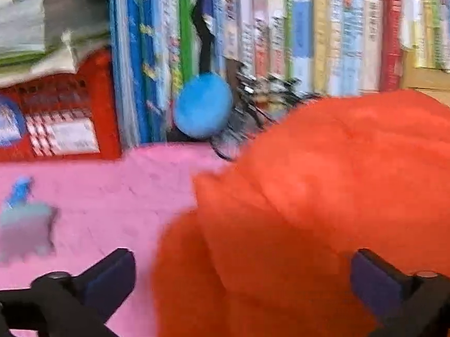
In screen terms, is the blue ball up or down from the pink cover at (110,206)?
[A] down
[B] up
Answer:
[B]
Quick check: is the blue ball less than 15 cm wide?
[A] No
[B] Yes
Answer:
[B]
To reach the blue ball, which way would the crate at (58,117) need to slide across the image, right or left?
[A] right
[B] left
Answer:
[A]
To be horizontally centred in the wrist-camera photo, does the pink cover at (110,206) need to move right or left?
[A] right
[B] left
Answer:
[A]
